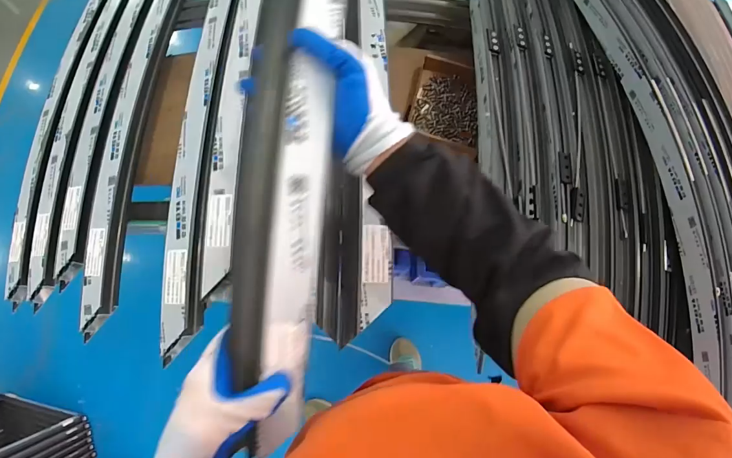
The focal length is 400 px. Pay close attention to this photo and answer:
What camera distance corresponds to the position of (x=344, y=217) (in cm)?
52.9

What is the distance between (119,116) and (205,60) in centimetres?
16.1

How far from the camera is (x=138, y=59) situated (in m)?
0.552

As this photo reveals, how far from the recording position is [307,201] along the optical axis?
32.2 cm

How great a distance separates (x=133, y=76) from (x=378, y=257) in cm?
49.9

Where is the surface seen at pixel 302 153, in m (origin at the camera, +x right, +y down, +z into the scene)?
(-0.051, -0.063, 0.320)

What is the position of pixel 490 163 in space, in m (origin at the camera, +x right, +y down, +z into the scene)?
(0.160, -0.089, 0.490)

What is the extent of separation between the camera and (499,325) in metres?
0.296

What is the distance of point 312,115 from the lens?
0.323 meters

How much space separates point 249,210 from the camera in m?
0.352

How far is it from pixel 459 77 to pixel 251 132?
503 mm

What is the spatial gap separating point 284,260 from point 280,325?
2.09 inches

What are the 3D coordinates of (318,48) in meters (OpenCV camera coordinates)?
(-0.036, -0.159, 0.317)

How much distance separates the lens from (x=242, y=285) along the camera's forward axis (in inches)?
13.46

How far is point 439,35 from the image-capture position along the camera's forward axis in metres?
1.041

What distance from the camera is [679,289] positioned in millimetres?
470
